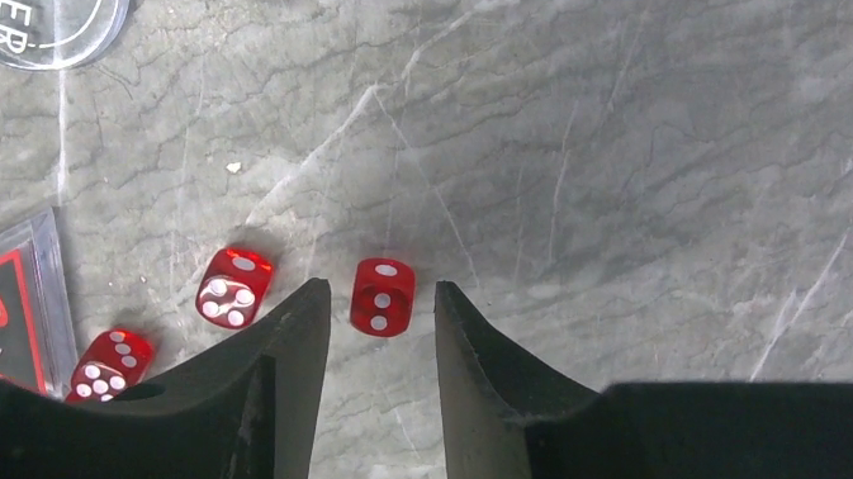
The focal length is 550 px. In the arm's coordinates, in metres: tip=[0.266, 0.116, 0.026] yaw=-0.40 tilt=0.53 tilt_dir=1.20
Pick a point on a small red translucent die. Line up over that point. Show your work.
Small red translucent die: at (383, 295)
Spot straight below the gripper: (381, 271)
Gap right in the image ≈ 0.000 m
Gap up in the image ≈ -0.006 m
Image right, in the arm's axes = (cos(yaw), sin(yaw)) = (cos(-0.40), sin(-0.40)) = (0.921, -0.389)
Image up, in the arm's axes = (-sin(yaw), cos(yaw)) = (0.389, 0.921)
Move = gap right · image right + gap up · image up = 0.000 · (0.921, -0.389) + (-0.006) · (0.389, 0.921) = (-0.002, -0.006) m
New position = tip + move = (0.266, 0.116) + (-0.002, -0.006) = (0.264, 0.110) m
Distance to move = √((-0.002)² + (-0.006)²) = 0.006 m
Already lined up (within 0.02 m)? 0.006 < 0.02, so yes
